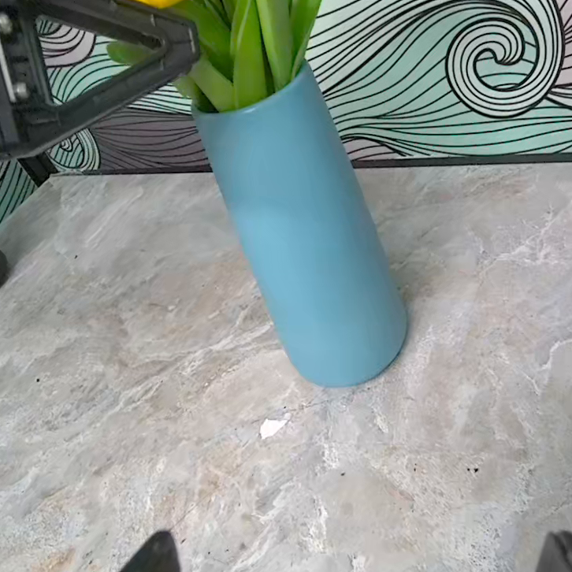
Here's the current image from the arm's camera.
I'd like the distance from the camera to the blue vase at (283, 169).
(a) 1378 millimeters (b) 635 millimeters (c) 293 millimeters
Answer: c
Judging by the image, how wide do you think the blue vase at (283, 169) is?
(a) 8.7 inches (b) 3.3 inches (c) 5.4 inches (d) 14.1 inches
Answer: b
